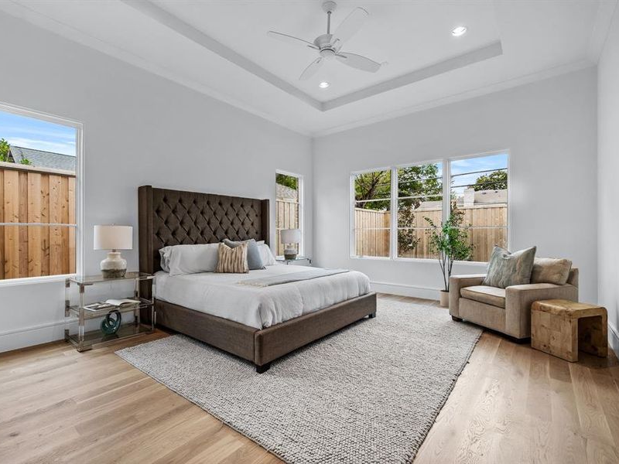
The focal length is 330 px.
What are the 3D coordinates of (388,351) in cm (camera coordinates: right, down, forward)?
(72, 108, 296)

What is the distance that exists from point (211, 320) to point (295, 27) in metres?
3.09

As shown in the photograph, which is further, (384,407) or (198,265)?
(198,265)

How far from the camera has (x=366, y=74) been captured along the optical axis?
175 inches

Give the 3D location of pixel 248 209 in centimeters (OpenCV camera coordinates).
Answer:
(-96, -35, 510)

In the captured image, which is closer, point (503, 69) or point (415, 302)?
point (503, 69)

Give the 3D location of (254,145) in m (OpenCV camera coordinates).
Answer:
(-0.90, -1.43, 5.36)

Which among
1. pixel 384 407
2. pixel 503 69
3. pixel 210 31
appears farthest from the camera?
pixel 503 69

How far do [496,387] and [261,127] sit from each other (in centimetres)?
476

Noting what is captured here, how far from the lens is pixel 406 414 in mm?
1954

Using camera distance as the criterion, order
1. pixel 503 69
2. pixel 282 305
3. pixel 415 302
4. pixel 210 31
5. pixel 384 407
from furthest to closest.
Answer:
pixel 415 302 > pixel 503 69 > pixel 210 31 > pixel 282 305 > pixel 384 407

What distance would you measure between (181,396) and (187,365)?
0.49 m

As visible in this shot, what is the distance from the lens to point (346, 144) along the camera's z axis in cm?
613

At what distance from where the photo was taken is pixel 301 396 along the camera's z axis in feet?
7.09

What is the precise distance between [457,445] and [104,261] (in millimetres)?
3324

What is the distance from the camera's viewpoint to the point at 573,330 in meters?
2.73

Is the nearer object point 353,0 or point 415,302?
point 353,0

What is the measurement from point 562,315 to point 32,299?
4.75 m

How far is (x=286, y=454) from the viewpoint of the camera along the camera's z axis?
1595mm

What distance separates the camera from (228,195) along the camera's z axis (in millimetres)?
4902

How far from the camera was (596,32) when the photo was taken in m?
3.30

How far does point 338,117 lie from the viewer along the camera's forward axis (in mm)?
5681

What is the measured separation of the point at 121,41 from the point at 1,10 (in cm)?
94
